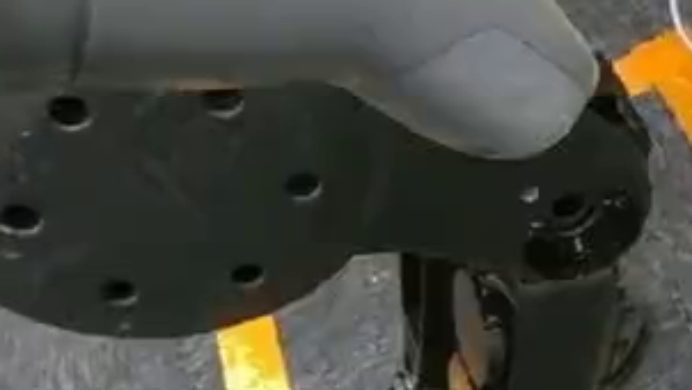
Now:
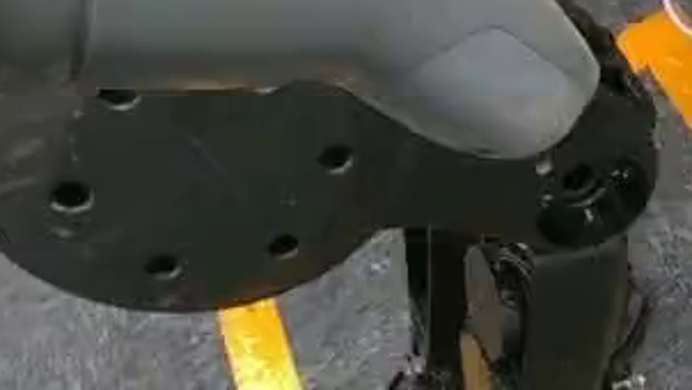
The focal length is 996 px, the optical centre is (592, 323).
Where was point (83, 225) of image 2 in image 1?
[32, 249]
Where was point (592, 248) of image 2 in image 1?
[580, 278]
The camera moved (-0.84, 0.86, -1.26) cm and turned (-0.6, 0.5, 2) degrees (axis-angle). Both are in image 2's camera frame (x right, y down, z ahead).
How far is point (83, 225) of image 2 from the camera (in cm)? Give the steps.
In image 1: (32, 249)
Lens distortion: small
Without the rotation = (32, 249) rotated by (0.6, -0.5, -2) degrees = (18, 258)
Disparity in x = 18 - 83 = -65 px
Pixels from centre = 18 - 592 = -574 px
Depth = (focal length × move right - pixels from centre × move ahead) / disparity = (996 × (-0.84) - (-574) × (-1.26)) / (-65) = (-836.64 - 723.24) / (-65) = -1559.88 / (-65) = 24.0 cm
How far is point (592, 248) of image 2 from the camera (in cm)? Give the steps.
In image 1: (580, 278)
Lens distortion: small
Without the rotation = (580, 278) rotated by (0.6, -0.5, -2) degrees = (570, 268)
Disparity in x = 570 - 592 = -22 px
Pixels from centre = 570 - 592 = -22 px
Depth = (focal length × move right - pixels from centre × move ahead) / disparity = (996 × (-0.84) - (-22) × (-1.26)) / (-22) = (-836.64 - 27.72) / (-22) = -864.36 / (-22) = 39.3 cm
